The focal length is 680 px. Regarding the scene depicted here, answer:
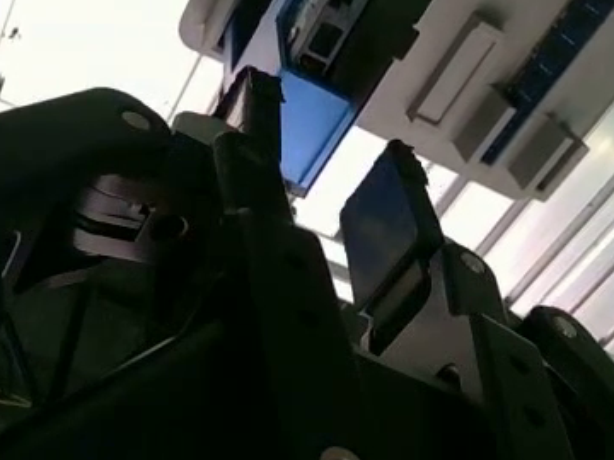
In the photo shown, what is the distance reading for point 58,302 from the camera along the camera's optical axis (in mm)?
1392

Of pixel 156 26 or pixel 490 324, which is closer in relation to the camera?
pixel 490 324

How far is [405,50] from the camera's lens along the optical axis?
16.2 centimetres

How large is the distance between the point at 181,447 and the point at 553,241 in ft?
1.20

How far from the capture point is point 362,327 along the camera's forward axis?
0.436 ft

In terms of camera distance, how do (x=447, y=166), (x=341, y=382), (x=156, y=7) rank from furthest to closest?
(x=447, y=166)
(x=156, y=7)
(x=341, y=382)

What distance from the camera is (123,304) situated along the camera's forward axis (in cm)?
142.1

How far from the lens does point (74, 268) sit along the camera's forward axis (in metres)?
0.10

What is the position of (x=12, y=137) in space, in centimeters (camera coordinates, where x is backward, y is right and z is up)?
(-9.1, -4.1, 1.3)

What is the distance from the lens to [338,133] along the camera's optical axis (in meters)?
0.17

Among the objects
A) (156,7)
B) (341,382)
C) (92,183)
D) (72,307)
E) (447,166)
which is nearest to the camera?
(341,382)

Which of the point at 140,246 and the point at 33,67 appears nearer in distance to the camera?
the point at 140,246

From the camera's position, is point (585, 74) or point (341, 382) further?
point (585, 74)

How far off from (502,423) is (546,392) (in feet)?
0.04

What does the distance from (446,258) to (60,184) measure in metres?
0.07

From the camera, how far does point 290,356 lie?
7.8 centimetres

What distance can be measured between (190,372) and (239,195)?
0.108ft

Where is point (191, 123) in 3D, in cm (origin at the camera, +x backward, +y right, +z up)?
(-12.4, -2.1, 2.0)

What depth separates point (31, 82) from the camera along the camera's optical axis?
31.7 cm

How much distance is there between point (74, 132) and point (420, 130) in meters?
0.26

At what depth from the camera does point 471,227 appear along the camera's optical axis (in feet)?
1.28

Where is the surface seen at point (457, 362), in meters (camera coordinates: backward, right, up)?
(-0.104, 0.023, -0.020)

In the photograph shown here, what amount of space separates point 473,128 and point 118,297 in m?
1.19
